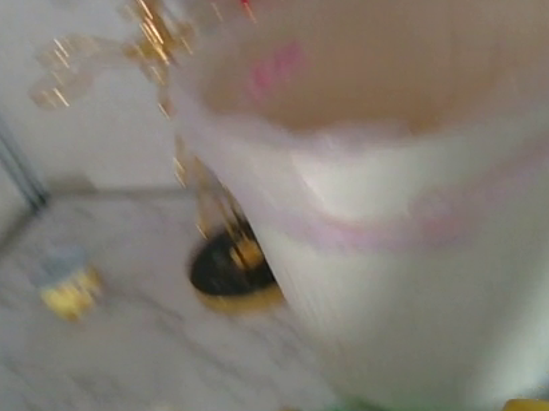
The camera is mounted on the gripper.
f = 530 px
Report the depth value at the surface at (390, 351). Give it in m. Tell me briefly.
Its depth is about 0.347m.

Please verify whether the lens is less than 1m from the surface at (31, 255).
Yep.

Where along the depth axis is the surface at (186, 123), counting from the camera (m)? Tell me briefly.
Its depth is about 0.306m.

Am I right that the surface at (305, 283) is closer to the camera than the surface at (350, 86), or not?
Yep.

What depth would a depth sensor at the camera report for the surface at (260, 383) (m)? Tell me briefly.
I'd say 0.509m.

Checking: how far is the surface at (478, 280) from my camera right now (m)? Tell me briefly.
About 0.289m.

